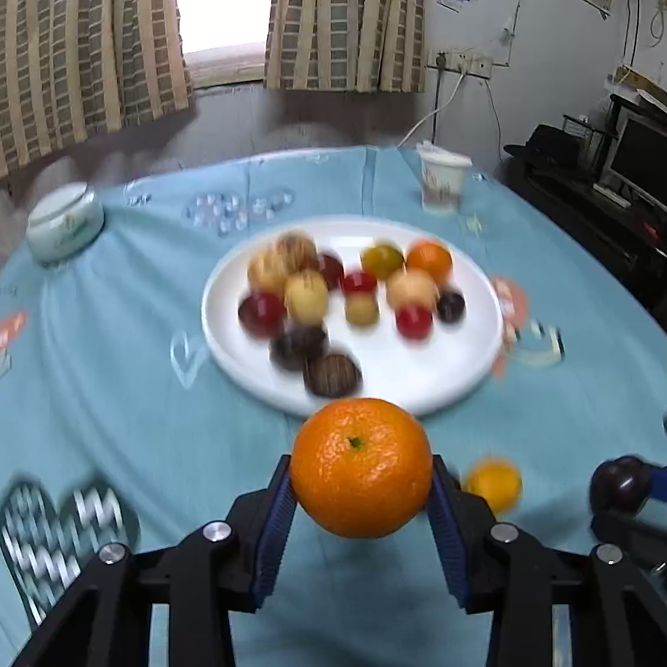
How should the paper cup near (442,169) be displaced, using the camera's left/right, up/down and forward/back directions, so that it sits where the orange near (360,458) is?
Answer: Left by 4.3 inches / down by 11.3 inches / back by 12.6 inches
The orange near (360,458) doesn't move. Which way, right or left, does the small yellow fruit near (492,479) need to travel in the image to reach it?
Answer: Left
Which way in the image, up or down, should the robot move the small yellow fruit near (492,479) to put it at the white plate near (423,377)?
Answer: Up
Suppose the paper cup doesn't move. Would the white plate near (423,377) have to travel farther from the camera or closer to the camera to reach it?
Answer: Farther
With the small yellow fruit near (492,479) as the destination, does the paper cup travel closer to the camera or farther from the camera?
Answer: Closer
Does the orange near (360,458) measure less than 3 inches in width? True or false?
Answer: True
